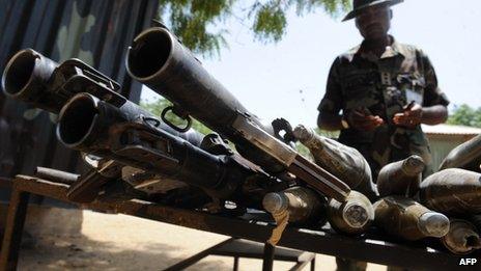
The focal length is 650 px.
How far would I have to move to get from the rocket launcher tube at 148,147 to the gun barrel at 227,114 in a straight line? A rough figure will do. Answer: 0.12 metres
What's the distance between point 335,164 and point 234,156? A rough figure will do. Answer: 0.15 metres
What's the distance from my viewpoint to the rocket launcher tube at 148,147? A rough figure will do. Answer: 0.85 metres
